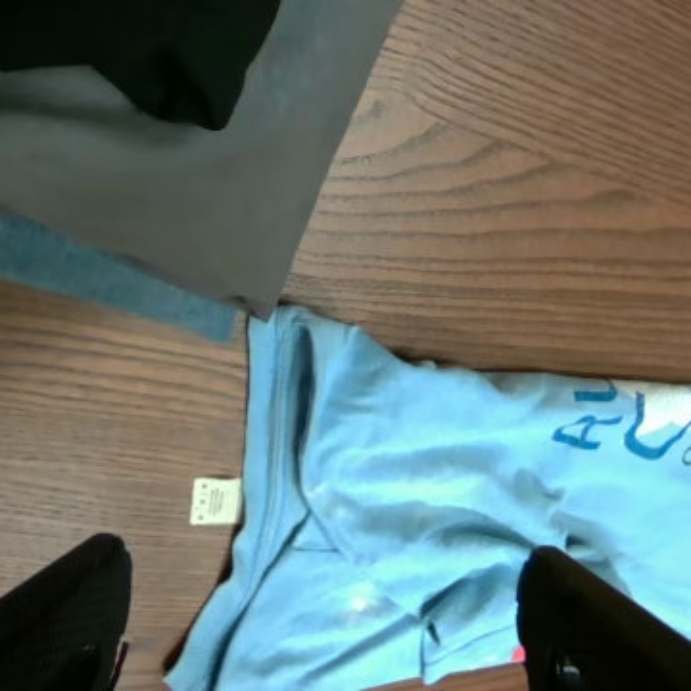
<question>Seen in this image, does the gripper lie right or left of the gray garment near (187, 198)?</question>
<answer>right</answer>
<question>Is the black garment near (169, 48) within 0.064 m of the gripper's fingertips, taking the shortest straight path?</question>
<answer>no</answer>
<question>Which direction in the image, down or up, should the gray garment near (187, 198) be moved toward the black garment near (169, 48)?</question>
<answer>up</answer>
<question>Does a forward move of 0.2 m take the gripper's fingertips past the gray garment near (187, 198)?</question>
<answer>yes</answer>
